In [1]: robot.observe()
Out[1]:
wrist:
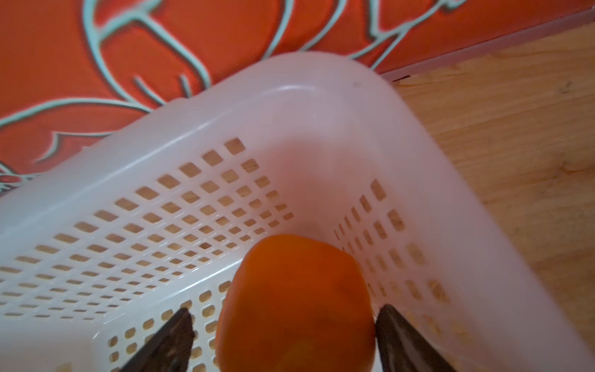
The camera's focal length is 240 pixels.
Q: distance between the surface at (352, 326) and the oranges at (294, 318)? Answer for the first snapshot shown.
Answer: 23mm
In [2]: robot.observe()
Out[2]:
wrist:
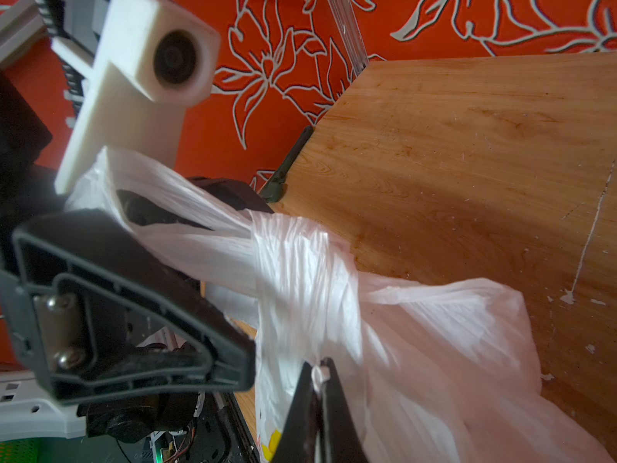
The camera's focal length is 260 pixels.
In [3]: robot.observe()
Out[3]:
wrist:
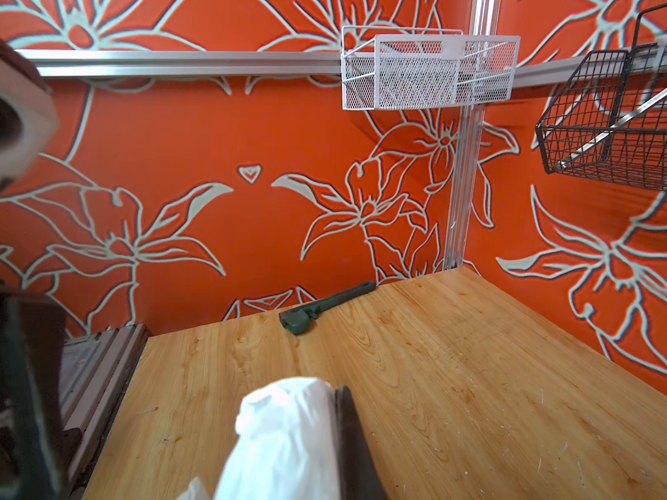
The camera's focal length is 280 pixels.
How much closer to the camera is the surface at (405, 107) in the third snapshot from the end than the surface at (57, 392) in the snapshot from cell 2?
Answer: 40mm
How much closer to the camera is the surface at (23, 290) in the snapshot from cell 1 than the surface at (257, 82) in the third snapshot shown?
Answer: 368mm
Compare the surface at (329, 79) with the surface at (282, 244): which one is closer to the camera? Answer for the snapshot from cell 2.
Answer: the surface at (282, 244)
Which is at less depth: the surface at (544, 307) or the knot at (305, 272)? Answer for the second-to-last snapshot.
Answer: the knot at (305, 272)
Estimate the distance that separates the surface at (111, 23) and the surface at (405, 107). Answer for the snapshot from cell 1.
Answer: 183mm
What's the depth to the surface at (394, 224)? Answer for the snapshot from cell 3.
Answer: 681mm
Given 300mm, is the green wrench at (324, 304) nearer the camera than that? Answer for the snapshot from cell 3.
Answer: no
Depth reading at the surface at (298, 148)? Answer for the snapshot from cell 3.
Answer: 554mm
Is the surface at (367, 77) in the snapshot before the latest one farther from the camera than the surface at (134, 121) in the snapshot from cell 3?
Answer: yes
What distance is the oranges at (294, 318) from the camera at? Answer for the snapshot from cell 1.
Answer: 91mm
